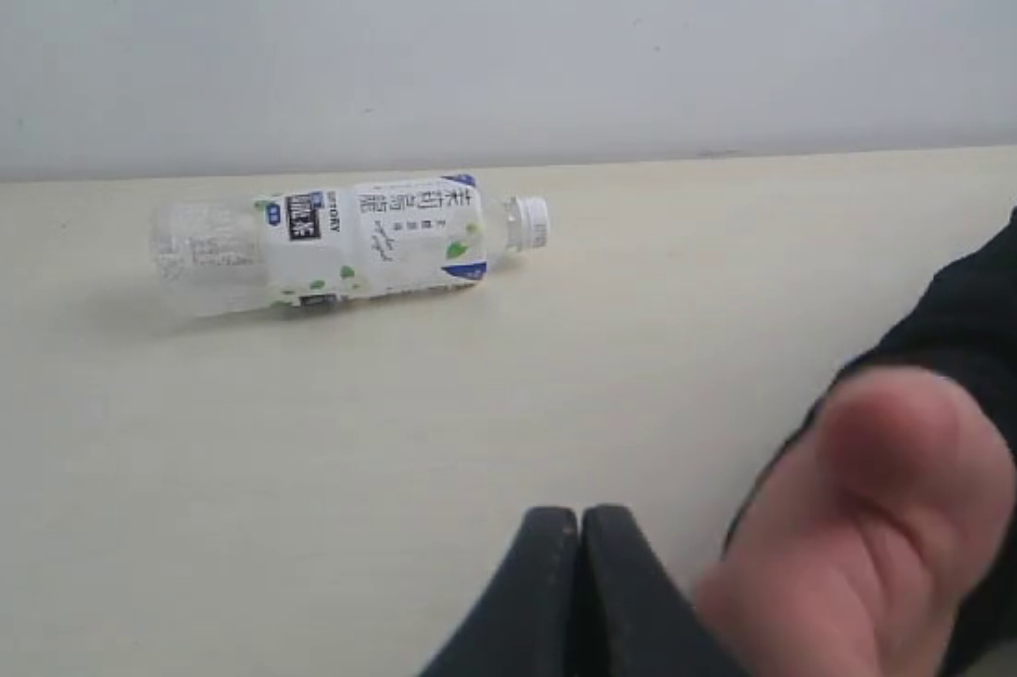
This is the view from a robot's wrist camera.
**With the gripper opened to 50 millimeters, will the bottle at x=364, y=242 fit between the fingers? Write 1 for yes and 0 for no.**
0

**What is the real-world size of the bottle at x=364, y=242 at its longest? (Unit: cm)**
21.4 centimeters

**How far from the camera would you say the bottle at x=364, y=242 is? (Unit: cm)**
49.2 centimeters

